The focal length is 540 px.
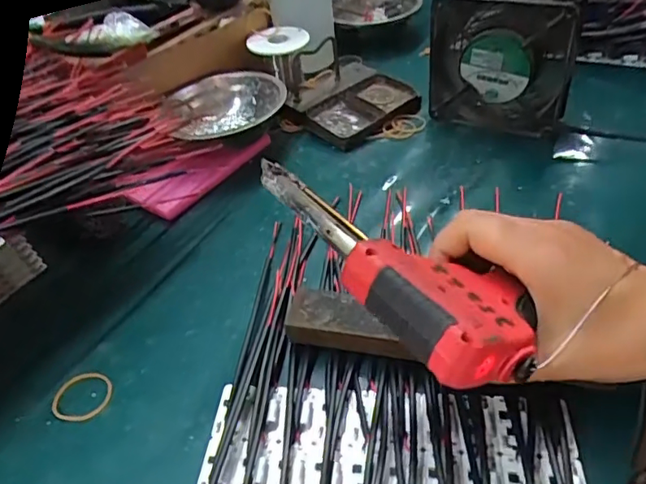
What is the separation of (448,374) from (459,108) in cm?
35.6

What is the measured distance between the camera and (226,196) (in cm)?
48.2

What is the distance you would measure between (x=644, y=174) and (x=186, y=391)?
399mm

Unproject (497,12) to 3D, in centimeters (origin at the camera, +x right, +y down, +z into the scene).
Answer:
(14.9, -19.6, 45.7)

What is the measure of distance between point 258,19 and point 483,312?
46.4 cm

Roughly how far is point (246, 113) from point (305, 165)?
10.3cm

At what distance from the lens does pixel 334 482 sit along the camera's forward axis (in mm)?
275

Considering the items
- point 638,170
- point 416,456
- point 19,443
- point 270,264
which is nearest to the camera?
point 416,456

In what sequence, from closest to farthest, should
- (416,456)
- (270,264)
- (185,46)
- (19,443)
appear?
(416,456), (19,443), (270,264), (185,46)

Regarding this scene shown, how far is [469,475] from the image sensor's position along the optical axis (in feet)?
0.90

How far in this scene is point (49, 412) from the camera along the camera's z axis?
0.33 metres

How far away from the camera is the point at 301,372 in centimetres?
33.4

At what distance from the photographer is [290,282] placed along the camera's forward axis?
1.246ft

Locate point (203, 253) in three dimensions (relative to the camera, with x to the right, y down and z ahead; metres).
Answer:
(-0.096, 0.009, 0.432)

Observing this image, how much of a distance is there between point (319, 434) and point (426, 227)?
0.18 meters

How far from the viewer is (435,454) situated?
0.28 m

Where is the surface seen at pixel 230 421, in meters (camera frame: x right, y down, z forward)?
(-0.054, 0.104, 0.312)

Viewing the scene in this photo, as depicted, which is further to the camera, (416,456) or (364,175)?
(364,175)

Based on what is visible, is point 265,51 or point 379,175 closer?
point 379,175

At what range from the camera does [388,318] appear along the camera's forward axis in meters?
0.25

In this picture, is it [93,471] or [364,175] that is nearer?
[93,471]

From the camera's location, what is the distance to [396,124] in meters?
0.53

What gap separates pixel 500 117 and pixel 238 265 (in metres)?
0.28
